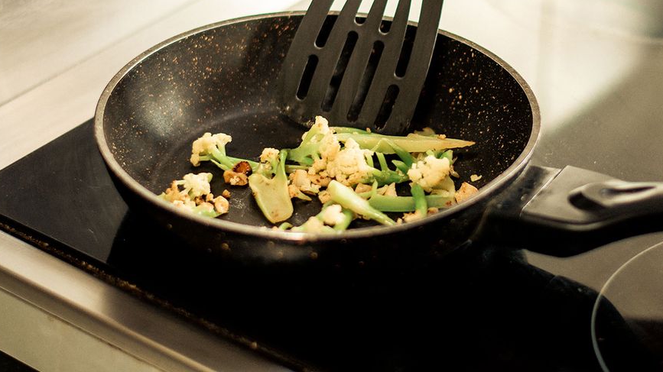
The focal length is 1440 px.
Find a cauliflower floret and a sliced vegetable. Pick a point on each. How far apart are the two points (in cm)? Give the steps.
Cauliflower floret: pixel (195, 194), depth: about 80.9 cm
Sliced vegetable: pixel (272, 192), depth: about 81.1 cm
Offset across the image: about 4.3 cm
Depth offset = 81.1 - 80.9 = 0.2 cm
Straight-line distance = sqrt(offset across the image^2 + depth offset^2) = sqrt(4.3^2 + 0.2^2) = 4.3 cm
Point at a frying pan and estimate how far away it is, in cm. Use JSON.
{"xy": [447, 104], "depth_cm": 90.0}
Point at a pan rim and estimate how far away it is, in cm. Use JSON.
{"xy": [284, 234], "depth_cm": 69.6}
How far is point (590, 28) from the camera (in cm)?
103.5
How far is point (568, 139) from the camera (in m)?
0.895
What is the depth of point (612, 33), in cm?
102.7
